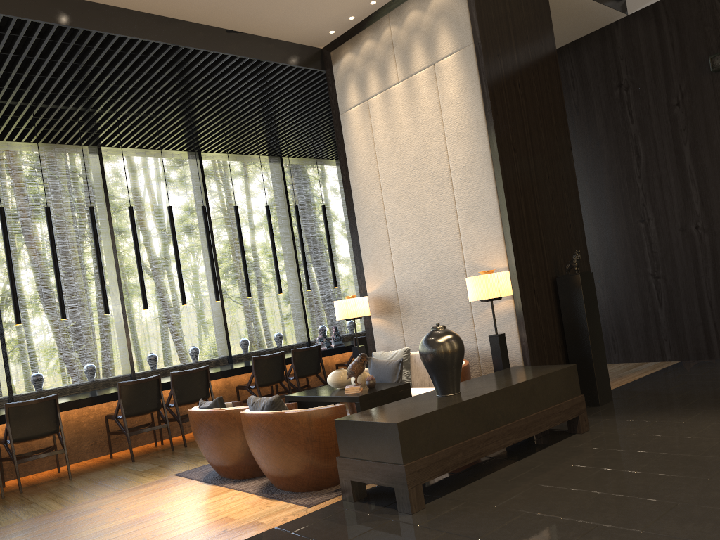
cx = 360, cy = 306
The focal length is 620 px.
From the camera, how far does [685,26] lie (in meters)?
6.99

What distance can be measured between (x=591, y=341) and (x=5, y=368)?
6.65 m

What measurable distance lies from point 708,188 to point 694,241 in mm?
611

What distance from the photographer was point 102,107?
25.5 feet

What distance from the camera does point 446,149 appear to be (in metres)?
5.91

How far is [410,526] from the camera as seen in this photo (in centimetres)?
329

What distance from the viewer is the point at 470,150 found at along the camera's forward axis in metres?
5.70

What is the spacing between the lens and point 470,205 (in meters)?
5.76

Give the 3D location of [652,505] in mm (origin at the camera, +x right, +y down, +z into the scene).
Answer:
(1446, 982, 3073)

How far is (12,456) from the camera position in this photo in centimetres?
576

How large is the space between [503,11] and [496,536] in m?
4.76

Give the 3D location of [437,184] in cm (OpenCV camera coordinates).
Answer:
(75, -119, 604)

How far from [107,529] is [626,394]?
15.2 ft

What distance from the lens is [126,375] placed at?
8.49m

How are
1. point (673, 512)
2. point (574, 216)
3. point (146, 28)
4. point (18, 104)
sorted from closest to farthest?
point (673, 512), point (146, 28), point (574, 216), point (18, 104)

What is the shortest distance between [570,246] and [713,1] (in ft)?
10.9

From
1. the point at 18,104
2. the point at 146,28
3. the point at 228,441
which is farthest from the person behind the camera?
the point at 18,104

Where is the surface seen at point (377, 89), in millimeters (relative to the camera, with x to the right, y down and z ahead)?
(187, -2268, 6500)

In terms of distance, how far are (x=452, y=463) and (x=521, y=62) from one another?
3.97 meters

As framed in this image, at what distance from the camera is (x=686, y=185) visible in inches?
282

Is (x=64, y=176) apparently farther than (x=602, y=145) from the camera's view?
Yes

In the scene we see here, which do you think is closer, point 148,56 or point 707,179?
point 148,56

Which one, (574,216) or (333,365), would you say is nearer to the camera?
(574,216)
